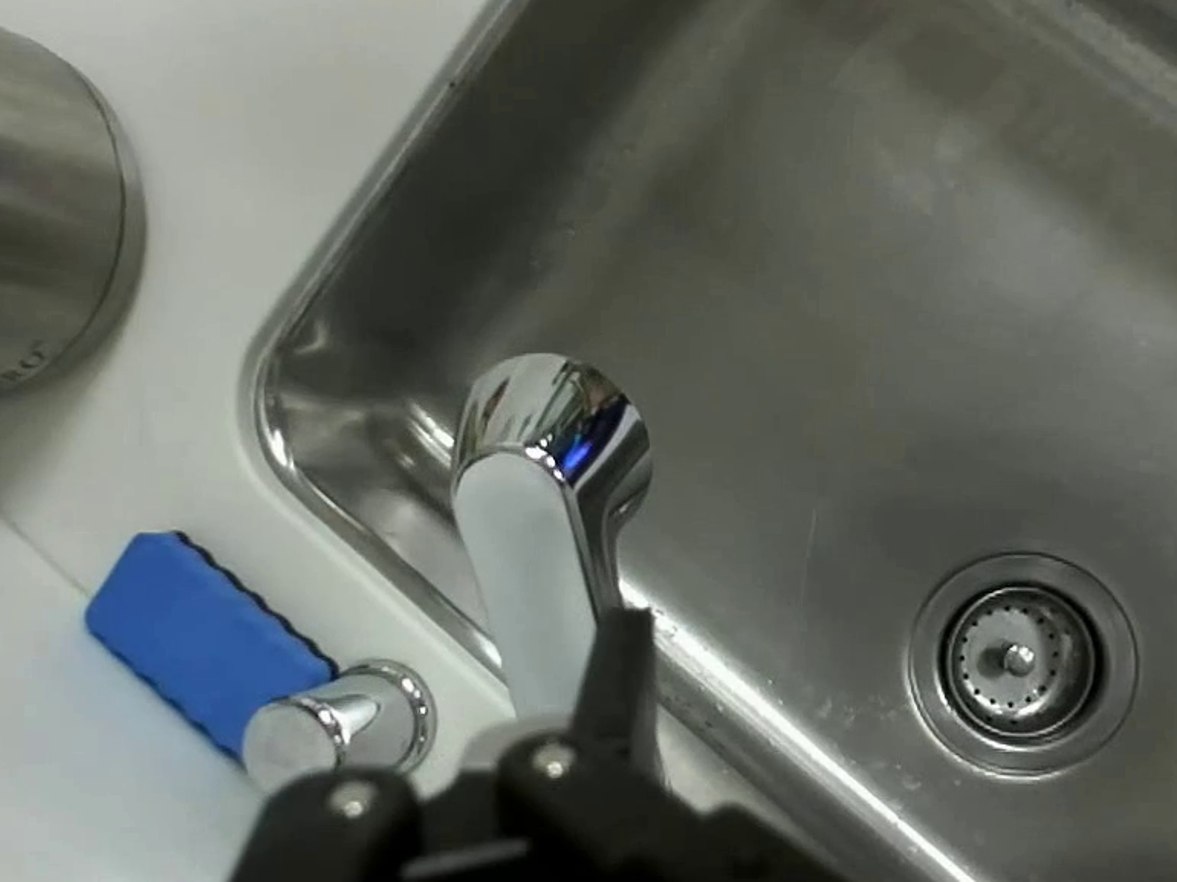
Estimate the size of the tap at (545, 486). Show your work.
True size ~ 9.1 cm
Endpoints: (503, 676), (574, 363)
Size in pixels = sqrt((574 - 503)**2 + (676 - 363)**2) = 321 px
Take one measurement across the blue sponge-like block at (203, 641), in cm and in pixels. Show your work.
True size ~ 6.0 cm
Endpoints: (158, 693), (248, 590)
Size in pixels = sqrt((248 - 158)**2 + (693 - 590)**2) = 137 px
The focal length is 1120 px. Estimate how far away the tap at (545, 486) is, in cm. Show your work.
Depth = focal length * true size / size in pixels = 1120 * 9.1 / 321 = 31.8 cm
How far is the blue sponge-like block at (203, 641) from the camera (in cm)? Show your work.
Depth = focal length * true size / size in pixels = 1120 * 6.0 / 137 = 49.1 cm
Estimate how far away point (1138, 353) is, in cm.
57.1
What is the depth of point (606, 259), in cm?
62.7
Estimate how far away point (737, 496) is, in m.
0.616
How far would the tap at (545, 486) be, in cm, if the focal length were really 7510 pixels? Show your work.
Depth = focal length * true size / size in pixels = 7510 * 9.1 / 321 = 212.9 cm
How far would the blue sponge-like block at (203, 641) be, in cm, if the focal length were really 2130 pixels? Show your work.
Depth = focal length * true size / size in pixels = 2130 * 6.0 / 137 = 93.3 cm
